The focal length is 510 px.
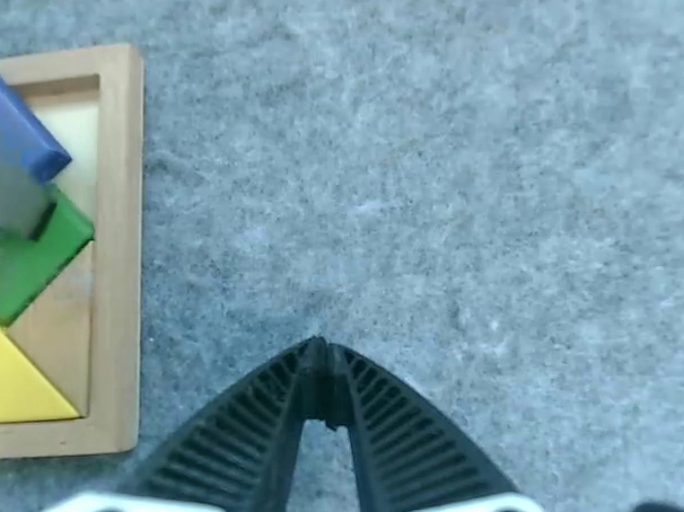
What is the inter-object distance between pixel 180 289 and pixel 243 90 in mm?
64

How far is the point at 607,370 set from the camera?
13.0 centimetres

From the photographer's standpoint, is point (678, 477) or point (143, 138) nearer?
point (678, 477)

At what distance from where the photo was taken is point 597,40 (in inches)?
5.75

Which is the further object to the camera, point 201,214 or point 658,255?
point 201,214

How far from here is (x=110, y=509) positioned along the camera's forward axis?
0.07m

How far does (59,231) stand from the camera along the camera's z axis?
0.487 ft

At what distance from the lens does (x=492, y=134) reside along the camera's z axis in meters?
0.14

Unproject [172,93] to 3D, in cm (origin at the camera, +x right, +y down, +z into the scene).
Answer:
(-5.3, -5.1, 16.3)

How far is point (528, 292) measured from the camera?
13.6cm

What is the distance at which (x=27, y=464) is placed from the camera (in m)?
0.15

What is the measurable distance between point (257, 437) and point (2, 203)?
94 mm

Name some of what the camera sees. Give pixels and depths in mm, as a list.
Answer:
- tray (122, 212): 149 mm

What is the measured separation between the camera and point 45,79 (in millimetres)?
161

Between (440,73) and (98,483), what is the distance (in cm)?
15.1

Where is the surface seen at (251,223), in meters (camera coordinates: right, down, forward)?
(-0.027, -0.009, 0.151)

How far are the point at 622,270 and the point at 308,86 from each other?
104 millimetres
